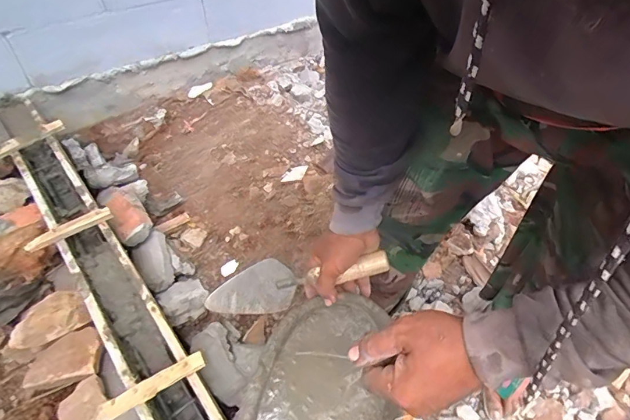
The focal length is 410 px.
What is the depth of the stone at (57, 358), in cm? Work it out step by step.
Endpoints: (24, 375), (101, 347)
Actual size ~ 18.3 cm
Apparent size = sqrt((101 - 24)**2 + (375 - 347)**2) = 82 px
Depth = focal length * actual size / apparent size = 410 * 18.3 / 82 = 91.5 cm
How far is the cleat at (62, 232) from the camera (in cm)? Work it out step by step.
Endpoints: (24, 249), (110, 211)
Actual size ~ 21.9 cm
Apparent size = sqrt((110 - 24)**2 + (249 - 211)**2) = 94 px
Depth = focal length * actual size / apparent size = 410 * 21.9 / 94 = 95.5 cm
